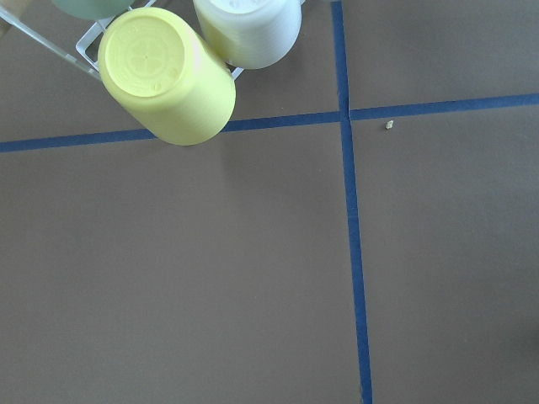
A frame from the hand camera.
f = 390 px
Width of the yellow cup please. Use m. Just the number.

0.058

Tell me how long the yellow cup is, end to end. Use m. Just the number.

0.097

